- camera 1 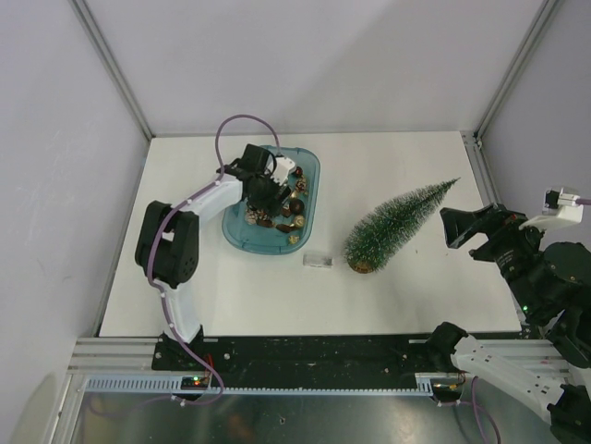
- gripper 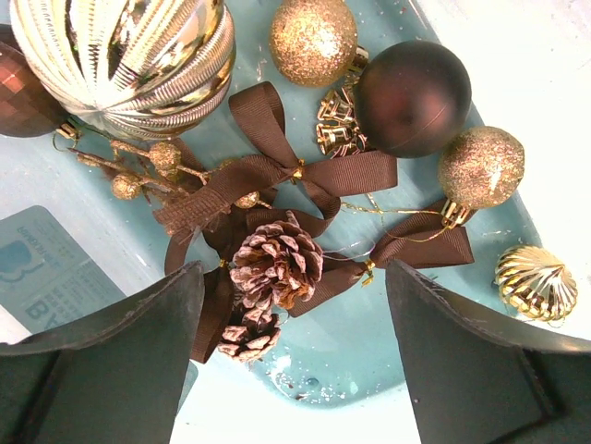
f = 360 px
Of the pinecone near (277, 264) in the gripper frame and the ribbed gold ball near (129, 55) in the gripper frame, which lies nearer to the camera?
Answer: ribbed gold ball
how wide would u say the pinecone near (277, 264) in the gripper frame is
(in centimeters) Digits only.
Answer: 4.3
